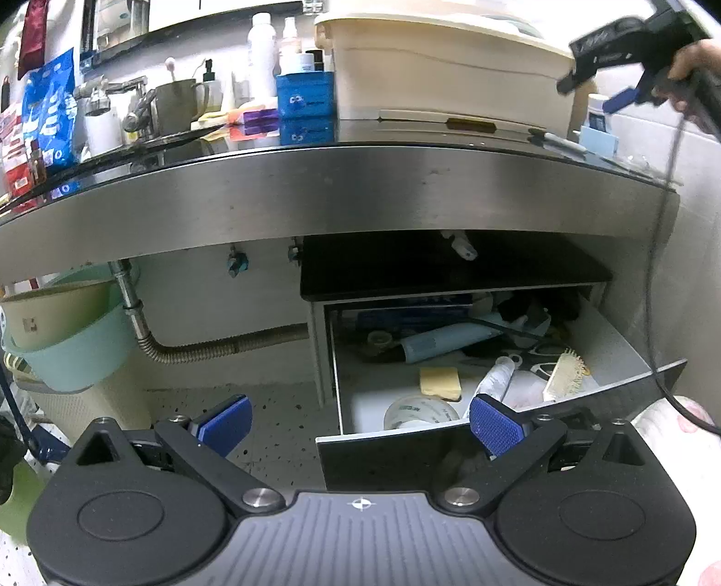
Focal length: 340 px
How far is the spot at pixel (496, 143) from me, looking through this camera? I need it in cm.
Close to 29 cm.
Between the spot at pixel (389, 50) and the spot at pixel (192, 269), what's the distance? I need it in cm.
It comes to 70 cm.
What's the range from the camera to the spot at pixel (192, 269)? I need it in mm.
It's 812 mm away.
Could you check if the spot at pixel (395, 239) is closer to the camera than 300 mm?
No
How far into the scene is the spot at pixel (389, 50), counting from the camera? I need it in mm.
That's 378 mm.
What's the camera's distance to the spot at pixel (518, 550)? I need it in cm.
Somewhere near 4 cm.
